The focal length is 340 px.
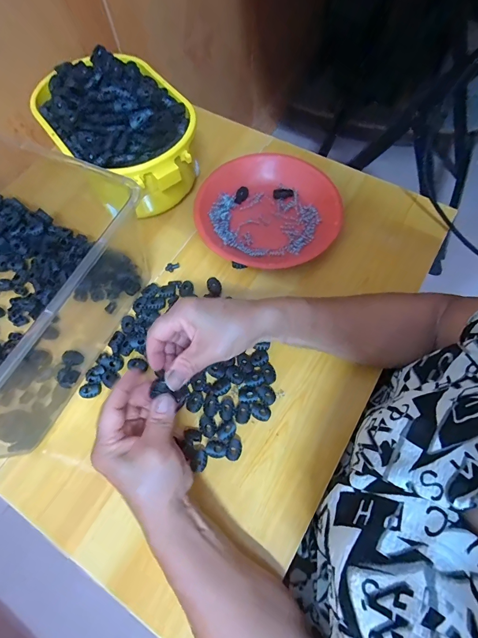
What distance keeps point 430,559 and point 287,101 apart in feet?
4.89

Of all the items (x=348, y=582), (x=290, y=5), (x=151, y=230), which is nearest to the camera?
(x=348, y=582)

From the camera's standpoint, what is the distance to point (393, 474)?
0.762 ft

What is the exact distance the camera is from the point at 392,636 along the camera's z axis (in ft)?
0.61

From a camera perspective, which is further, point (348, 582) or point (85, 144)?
point (85, 144)

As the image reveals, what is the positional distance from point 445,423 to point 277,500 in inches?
7.48

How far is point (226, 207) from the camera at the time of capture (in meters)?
0.49

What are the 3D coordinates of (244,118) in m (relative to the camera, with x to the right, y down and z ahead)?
(0.019, -0.754, 1.282)

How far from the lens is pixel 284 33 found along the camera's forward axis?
105.5 cm

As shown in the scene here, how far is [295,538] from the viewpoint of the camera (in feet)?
1.07

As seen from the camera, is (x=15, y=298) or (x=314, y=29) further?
(x=314, y=29)

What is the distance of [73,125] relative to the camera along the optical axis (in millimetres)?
415

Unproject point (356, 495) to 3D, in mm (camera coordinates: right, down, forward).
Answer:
(86, 130, 251)

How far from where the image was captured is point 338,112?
123.6cm

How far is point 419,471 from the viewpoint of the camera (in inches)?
8.61

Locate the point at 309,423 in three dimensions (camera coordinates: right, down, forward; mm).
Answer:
(77, 114, 371)

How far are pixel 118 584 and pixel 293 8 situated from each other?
1.32 m

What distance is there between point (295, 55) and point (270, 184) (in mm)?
913

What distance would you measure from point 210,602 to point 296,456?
0.473 feet

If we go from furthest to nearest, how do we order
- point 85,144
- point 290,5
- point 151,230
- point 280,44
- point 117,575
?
point 280,44
point 290,5
point 151,230
point 85,144
point 117,575

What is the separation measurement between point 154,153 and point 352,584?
448 millimetres

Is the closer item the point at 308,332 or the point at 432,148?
the point at 308,332

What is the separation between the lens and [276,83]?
1.26 meters
